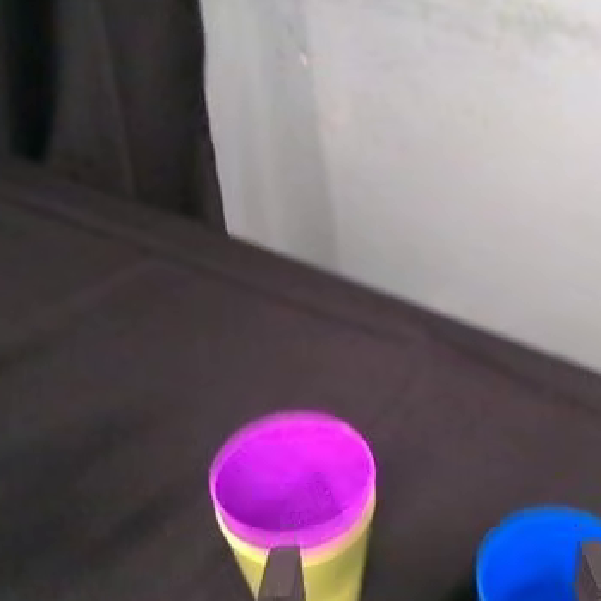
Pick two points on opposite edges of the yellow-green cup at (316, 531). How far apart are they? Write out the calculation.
Actual span ≈ 5.5 cm
Edges: (222, 531), (368, 531)
Span in pixels = 368 - 222 = 146 px
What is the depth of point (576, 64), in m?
0.616
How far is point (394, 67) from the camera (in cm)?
73.0
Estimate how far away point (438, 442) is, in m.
0.405
